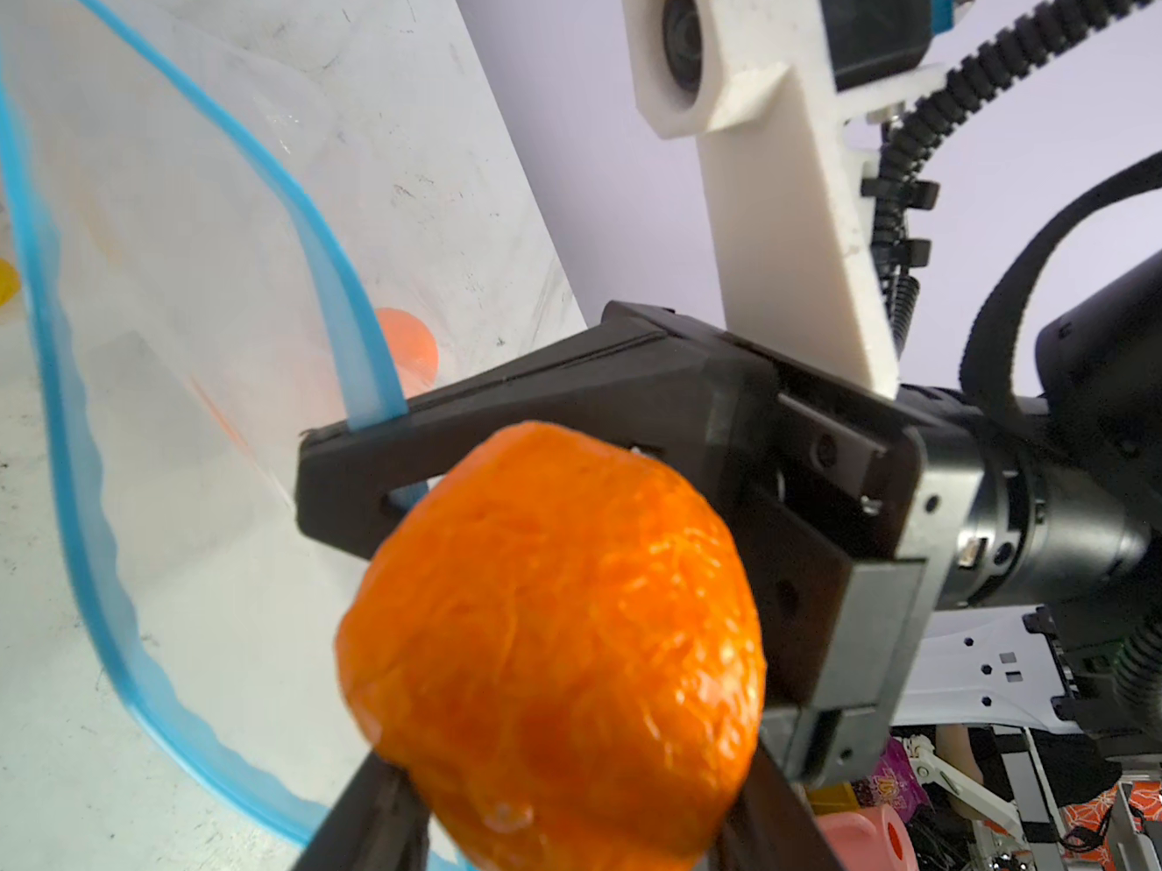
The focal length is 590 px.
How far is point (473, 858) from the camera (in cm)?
7.1
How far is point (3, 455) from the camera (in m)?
0.233
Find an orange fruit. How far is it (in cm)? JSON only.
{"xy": [552, 661], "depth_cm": 6.3}
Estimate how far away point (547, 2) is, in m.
0.680
